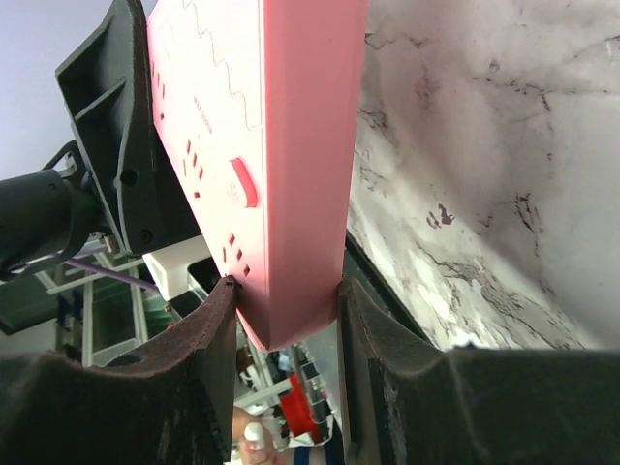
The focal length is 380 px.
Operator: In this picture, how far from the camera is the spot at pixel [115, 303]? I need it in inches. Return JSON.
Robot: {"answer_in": 105.6}
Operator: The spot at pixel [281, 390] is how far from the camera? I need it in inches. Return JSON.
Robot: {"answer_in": 79.2}
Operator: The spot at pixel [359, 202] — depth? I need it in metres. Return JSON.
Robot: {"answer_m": 0.257}
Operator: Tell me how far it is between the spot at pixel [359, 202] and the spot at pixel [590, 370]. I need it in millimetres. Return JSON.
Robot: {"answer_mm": 226}
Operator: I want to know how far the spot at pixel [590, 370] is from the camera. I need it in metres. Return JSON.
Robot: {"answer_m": 0.033}
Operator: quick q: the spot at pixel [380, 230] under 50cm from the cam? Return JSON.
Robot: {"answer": true}
